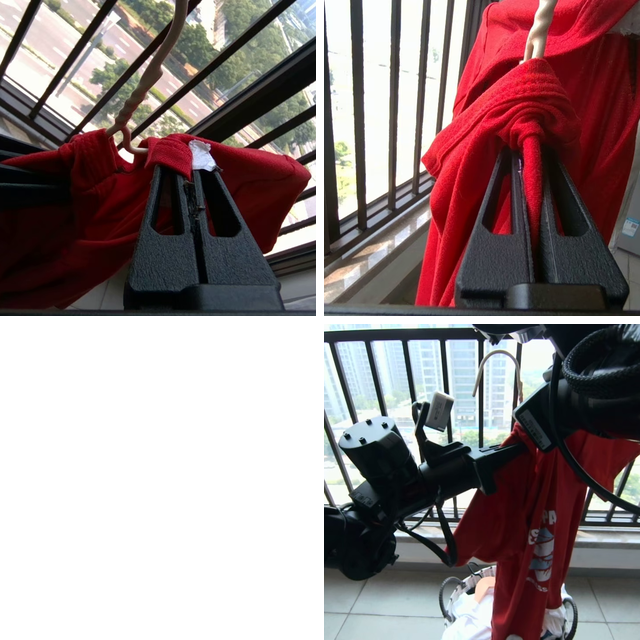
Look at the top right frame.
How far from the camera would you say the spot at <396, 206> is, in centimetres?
112cm
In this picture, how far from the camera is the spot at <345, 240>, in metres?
0.94m
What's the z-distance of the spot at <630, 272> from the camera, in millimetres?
1340mm
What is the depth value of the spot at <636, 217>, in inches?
53in
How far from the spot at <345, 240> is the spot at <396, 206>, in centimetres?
22cm
